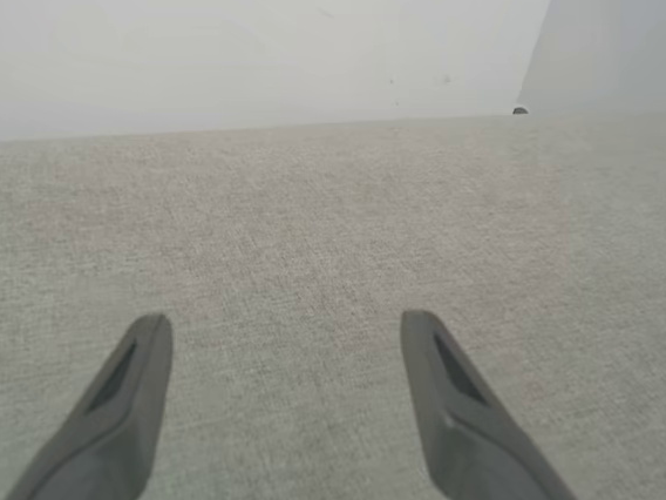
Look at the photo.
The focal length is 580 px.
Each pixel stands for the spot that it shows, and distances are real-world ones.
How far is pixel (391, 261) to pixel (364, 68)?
approx 16.0 in
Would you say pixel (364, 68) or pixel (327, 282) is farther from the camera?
The farther one is pixel (364, 68).
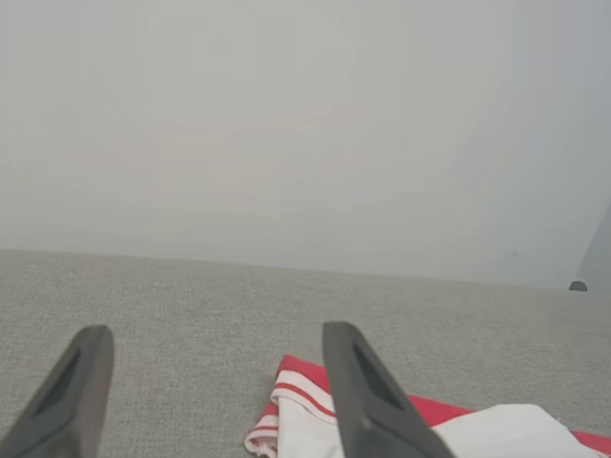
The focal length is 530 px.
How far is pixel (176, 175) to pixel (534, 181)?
approx 18.1 in
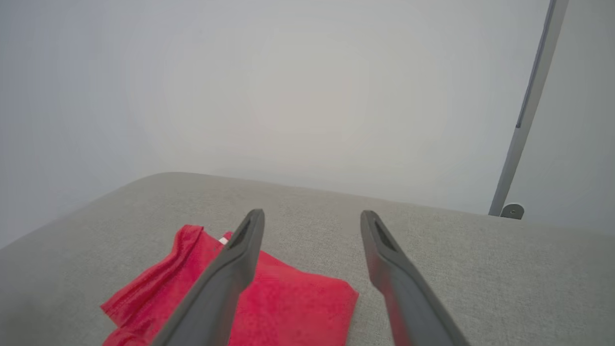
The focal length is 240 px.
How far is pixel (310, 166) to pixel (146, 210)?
approx 15.2 in
